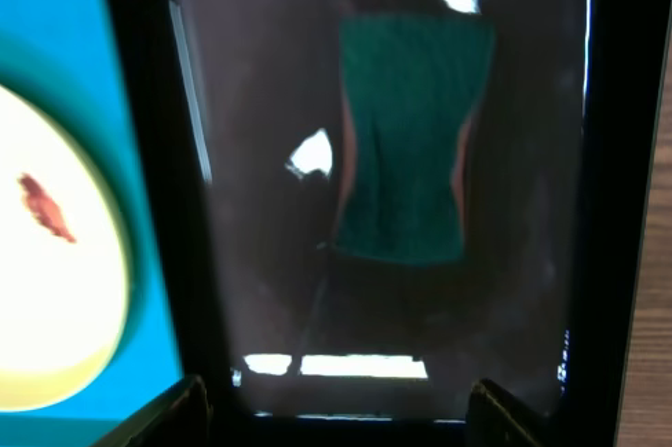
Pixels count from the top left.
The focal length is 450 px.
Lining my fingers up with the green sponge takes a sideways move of 2.9 cm to the right.
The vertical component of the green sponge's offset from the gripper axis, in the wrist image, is 6.4 cm up.
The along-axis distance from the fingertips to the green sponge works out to 10.2 cm.
